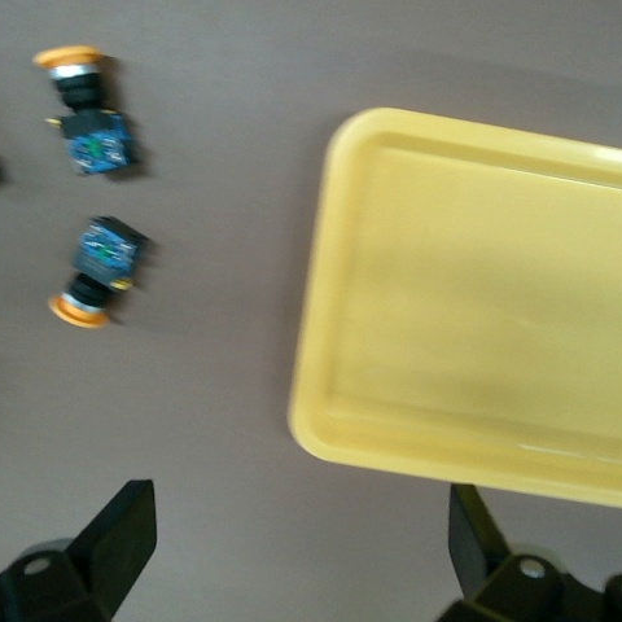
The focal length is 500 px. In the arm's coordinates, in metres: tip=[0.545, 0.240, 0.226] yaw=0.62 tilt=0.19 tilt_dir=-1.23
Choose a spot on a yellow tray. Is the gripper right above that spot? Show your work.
Yellow tray: pixel (529, 318)
Going straight down, the gripper lands at: (338, 306)
Error right in the image ≈ 0.145 m
Error up in the image ≈ -0.012 m
Image right, in the arm's axes = (cos(yaw), sin(yaw)) = (cos(0.62), sin(0.62)) = (0.814, 0.581)
Image up, in the arm's axes = (-sin(yaw), cos(yaw)) = (-0.581, 0.814)
Move = error right · image right + error up · image up = 0.145 · (0.814, 0.581) + (-0.012) · (-0.581, 0.814) = (0.125, 0.074) m
Goal = tip + move = (0.545, 0.240) + (0.125, 0.074) = (0.670, 0.314) m
Length of the move = √(0.125² + 0.074²) = 0.145 m
Lined up (within 0.02 m)? 0.145 ≥ 0.02, so no
